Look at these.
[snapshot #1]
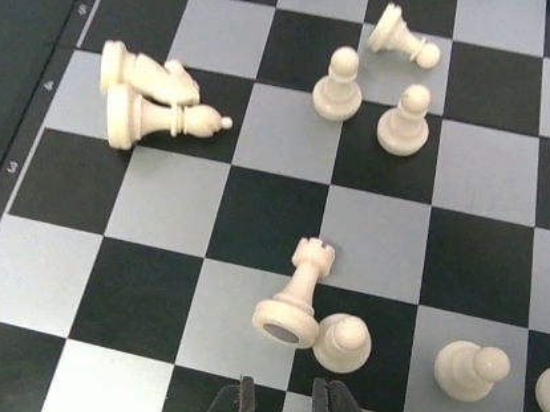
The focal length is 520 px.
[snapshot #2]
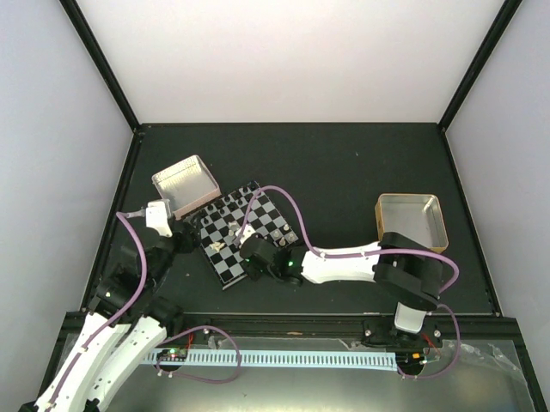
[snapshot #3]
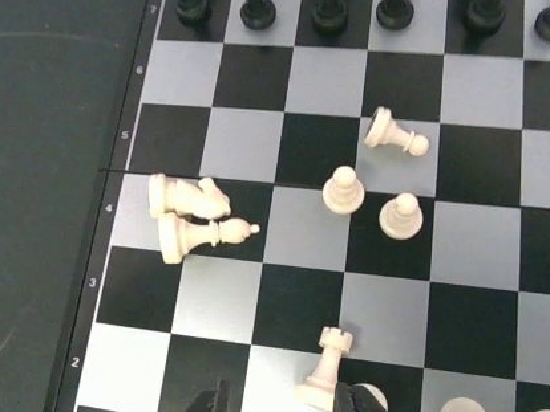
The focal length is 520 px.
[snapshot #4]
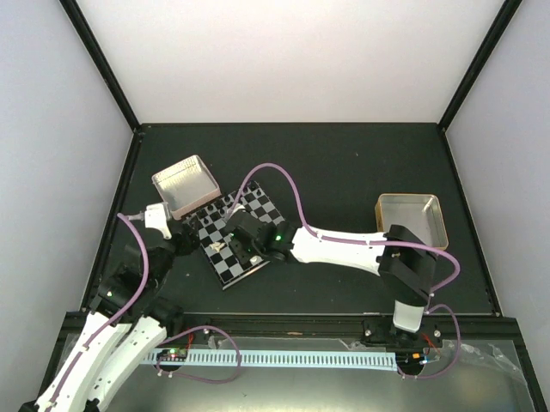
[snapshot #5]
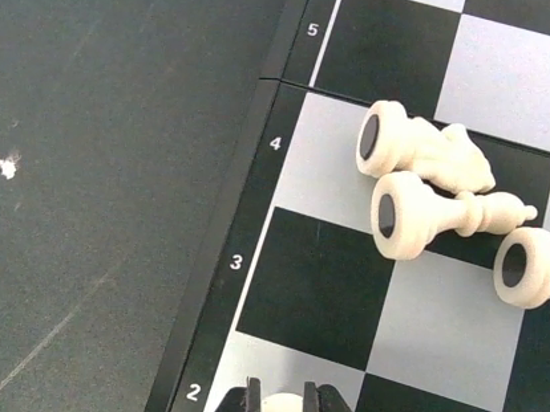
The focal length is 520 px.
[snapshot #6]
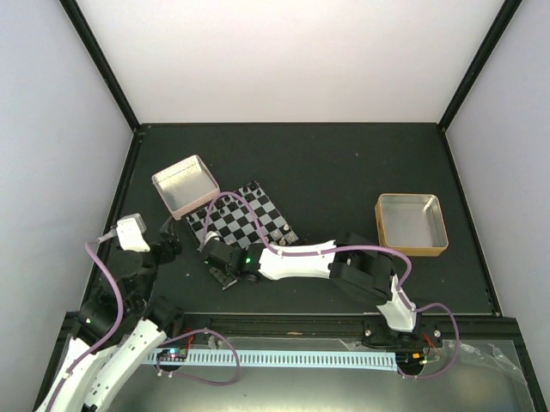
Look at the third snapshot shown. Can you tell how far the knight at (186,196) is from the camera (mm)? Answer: 202 millimetres
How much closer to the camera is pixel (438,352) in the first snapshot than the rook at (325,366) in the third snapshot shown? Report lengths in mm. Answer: 39 millimetres
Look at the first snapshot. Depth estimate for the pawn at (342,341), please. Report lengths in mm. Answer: 130 millimetres
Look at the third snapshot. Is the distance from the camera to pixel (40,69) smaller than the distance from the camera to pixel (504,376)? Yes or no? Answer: no
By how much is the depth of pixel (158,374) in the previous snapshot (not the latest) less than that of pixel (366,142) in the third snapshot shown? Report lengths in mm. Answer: 84 millimetres
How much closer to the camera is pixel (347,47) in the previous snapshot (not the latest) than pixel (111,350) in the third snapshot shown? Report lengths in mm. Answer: 59 millimetres
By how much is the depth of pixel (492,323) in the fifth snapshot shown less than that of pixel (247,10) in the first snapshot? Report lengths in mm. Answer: 69 millimetres
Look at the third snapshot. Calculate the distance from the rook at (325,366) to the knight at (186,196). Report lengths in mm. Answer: 82 millimetres
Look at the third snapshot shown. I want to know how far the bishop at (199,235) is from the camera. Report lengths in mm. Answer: 197 millimetres
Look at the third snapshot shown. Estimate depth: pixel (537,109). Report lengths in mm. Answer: 208 millimetres
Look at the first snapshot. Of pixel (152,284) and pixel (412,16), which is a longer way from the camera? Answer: pixel (412,16)
